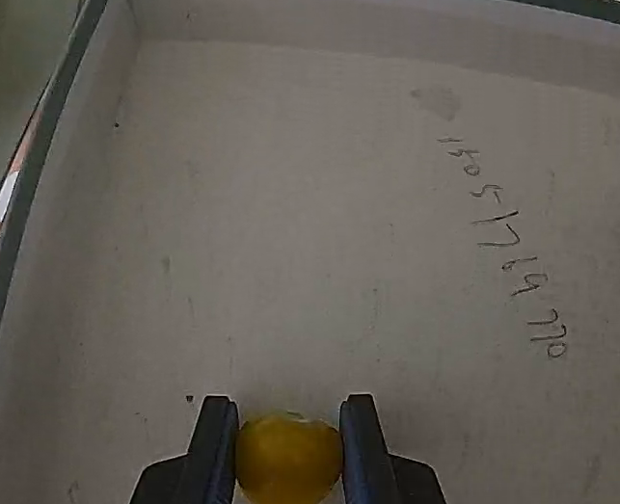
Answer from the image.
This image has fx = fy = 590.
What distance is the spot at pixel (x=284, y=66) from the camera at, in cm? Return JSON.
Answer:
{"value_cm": 16.5}
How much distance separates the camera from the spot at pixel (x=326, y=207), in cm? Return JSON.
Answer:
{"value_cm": 14.9}
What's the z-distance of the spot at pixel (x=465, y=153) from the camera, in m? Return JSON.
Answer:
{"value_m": 0.155}
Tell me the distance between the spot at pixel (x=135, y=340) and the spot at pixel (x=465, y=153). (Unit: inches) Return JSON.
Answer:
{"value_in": 3.9}
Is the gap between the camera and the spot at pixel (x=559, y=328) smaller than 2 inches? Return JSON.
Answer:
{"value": false}
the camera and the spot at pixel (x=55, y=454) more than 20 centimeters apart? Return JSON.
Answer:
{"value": false}
